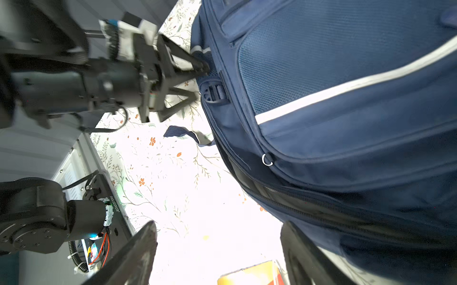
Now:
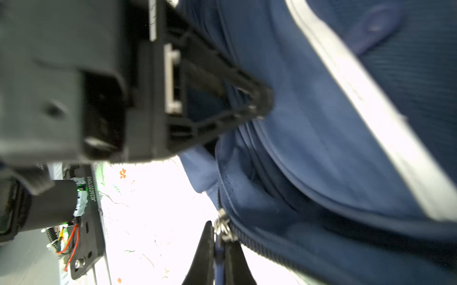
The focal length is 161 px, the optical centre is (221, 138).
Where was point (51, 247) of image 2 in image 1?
[78, 270]
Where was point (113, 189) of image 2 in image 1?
[135, 196]
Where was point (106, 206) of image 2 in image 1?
[130, 211]
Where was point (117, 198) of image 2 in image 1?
[140, 201]
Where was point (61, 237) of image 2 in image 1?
[89, 253]
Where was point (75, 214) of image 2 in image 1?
[105, 224]
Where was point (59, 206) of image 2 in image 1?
[93, 218]
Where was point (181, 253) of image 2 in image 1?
[195, 213]
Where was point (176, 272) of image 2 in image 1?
[194, 227]
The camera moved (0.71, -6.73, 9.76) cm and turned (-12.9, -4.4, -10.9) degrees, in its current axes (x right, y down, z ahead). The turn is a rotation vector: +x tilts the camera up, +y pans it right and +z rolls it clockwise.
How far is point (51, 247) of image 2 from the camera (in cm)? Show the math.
Same point in image 1: (78, 270)
Lens distortion: small, but non-square pixels can throw off triangulation
Estimated depth: about 27.6 cm
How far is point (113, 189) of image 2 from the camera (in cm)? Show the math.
Same point in image 1: (135, 196)
Lens distortion: small
Without the rotation = (135, 196) rotated by (12.9, 4.4, 10.9) degrees = (148, 142)
Disparity in y = 142 - 189 = -47 px
Pixels from centre = 142 - 138 = 4 px
Depth = (focal length * move down - pixels from centre * move ahead) / disparity = (161 * (-6.73) - 4 * 9.76) / (-47) = (-1083.53 - 39.04) / (-47) = -1122.57 / (-47) = 23.9 cm
